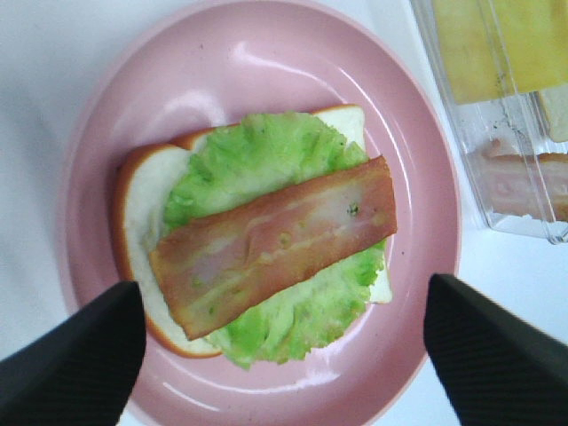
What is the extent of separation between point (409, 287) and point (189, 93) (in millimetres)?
165

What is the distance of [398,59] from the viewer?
231mm

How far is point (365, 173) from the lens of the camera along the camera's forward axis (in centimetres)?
21.6

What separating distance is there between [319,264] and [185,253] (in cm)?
6.6

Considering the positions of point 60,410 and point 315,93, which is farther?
point 315,93

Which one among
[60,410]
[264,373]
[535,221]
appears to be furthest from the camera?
[535,221]

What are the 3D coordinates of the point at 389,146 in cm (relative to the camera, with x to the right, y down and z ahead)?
(6.3, -2.7, 25.7)

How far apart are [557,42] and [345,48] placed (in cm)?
10.8

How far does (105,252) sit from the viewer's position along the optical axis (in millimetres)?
180

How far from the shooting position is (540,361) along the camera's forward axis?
0.248 ft

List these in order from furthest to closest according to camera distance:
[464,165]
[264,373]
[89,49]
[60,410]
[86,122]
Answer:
1. [464,165]
2. [264,373]
3. [89,49]
4. [86,122]
5. [60,410]

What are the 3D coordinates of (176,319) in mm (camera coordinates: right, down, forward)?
(-41, 49, 170)

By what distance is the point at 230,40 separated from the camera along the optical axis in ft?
0.675

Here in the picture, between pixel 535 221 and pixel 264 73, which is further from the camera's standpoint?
pixel 535 221

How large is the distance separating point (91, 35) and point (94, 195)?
71 millimetres

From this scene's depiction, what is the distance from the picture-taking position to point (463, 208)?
309 millimetres

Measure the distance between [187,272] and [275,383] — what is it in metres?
0.090

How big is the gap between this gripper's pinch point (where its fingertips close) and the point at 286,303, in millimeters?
83

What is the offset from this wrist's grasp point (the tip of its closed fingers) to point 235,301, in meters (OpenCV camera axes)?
(-0.019, 0.013, 0.061)

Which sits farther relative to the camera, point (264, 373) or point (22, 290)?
point (264, 373)

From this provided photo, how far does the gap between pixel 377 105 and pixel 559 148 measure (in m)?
0.199

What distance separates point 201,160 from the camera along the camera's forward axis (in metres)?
0.183

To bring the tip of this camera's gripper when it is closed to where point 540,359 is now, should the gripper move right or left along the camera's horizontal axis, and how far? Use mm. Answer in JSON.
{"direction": "right", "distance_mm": 45}

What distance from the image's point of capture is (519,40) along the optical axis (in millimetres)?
241

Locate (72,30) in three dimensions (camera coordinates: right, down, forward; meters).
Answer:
(-0.089, -0.069, 0.187)

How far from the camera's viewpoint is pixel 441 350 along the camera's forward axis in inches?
4.32

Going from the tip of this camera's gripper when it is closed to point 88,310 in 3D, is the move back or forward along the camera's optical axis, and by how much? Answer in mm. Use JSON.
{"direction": "back", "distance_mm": 22}
